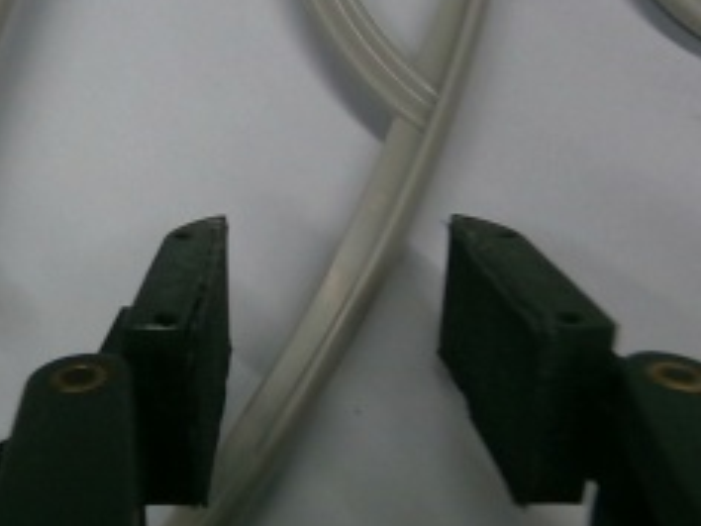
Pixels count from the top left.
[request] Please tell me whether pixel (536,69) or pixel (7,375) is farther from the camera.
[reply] Pixel (536,69).
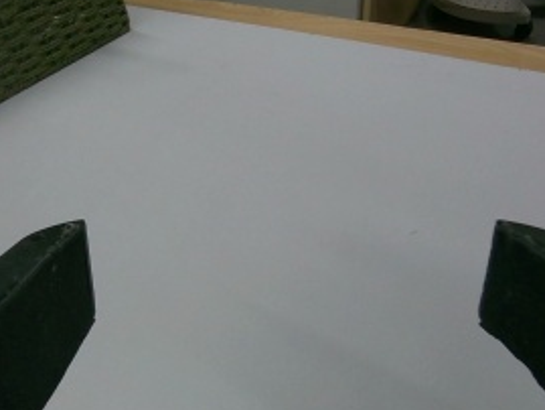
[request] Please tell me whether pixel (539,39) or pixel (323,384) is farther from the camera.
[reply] Pixel (539,39).
